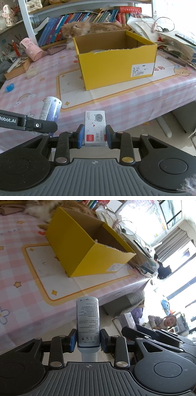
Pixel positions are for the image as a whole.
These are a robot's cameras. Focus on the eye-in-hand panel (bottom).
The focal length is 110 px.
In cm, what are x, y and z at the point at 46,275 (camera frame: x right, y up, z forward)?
(-11.9, 5.6, 24.1)

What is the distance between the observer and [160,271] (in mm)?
2436

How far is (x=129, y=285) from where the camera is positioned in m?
0.474

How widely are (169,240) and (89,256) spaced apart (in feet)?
12.515

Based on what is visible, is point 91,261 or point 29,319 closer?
point 29,319

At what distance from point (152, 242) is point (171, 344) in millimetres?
3238

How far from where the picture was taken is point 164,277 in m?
2.443

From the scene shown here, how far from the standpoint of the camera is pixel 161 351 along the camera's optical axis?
2.61 inches

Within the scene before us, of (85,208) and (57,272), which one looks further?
(85,208)

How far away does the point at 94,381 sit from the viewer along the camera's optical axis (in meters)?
0.045

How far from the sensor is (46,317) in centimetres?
19.1

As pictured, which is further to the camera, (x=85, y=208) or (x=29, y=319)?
(x=85, y=208)

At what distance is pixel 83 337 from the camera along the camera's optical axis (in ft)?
0.406

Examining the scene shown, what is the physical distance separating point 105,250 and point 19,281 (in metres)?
0.205

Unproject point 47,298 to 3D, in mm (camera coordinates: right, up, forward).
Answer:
(-101, -1, 212)

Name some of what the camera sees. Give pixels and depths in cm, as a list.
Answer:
- white bottle (87, 320): 13.0 cm

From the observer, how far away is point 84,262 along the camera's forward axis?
253 mm

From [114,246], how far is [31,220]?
0.376 meters
